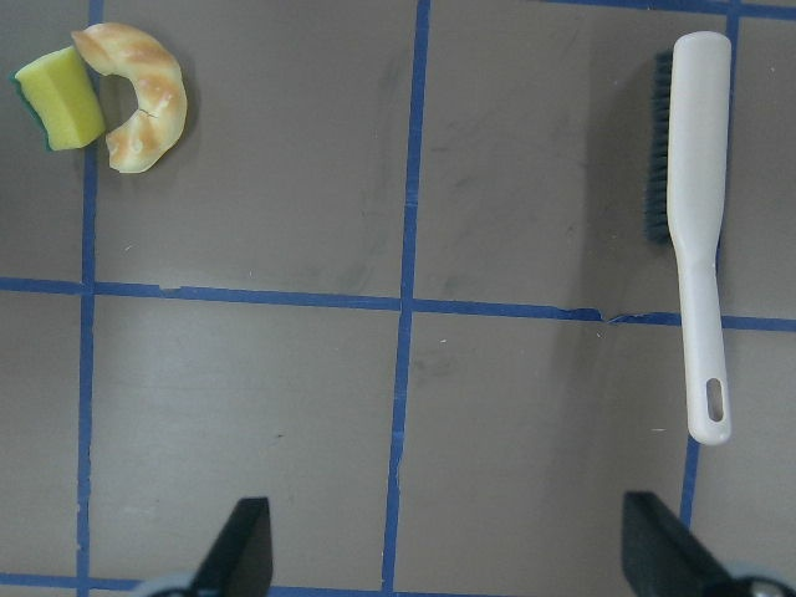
Operator: How much do I need to move up or down, in my own frame, to center the gripper on the brush at x=684, y=212 (inches)?
Robot: 3.8 inches up
Operator: How far ahead of the fingertips is the brush at x=684, y=212, measured along the gripper's pointing direction (inches)?
Robot: 9.5 inches
Operator: Side of the brush at x=684, y=212 with respect to the end effector: left or right?
Robot: Right
